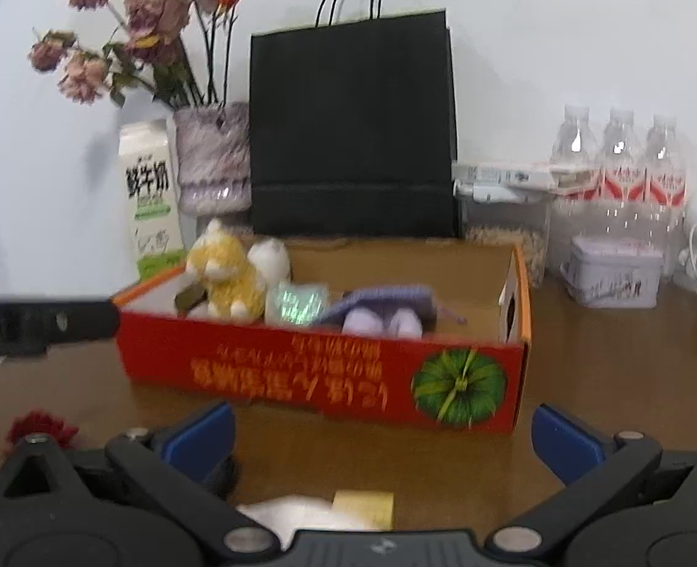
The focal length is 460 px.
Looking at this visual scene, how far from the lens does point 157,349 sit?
337mm

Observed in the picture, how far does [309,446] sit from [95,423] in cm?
17.8

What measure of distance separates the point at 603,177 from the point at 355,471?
0.451 m

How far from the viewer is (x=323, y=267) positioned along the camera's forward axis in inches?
20.36

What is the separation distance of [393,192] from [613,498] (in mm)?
471

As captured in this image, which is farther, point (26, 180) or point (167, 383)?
point (26, 180)

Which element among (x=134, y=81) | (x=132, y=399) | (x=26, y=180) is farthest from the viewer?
(x=26, y=180)

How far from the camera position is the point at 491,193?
1.555ft

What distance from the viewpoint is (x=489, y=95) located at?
0.543 m

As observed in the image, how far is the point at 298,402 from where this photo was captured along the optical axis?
31.0 cm

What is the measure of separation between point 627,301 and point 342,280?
0.325 m

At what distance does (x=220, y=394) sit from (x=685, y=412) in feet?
1.158

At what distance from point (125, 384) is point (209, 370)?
105 millimetres

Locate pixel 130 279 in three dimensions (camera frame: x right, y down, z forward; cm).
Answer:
(-43.1, -1.0, 83.0)

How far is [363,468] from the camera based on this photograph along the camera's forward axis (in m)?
0.257

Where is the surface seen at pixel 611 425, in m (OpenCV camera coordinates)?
(0.179, 0.097, 0.264)

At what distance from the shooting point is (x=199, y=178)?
0.563m

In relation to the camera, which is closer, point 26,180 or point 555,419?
point 555,419

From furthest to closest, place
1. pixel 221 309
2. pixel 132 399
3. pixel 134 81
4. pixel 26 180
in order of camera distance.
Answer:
pixel 26 180
pixel 134 81
pixel 221 309
pixel 132 399

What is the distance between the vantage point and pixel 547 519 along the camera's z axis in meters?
0.057

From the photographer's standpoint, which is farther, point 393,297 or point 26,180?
point 26,180

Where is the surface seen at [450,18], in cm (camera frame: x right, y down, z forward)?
(12.8, -35.3, 52.2)

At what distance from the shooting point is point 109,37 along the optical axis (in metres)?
0.676
